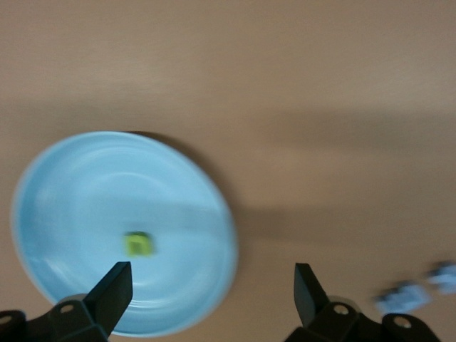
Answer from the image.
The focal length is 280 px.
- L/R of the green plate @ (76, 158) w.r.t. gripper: No green plate in this image.
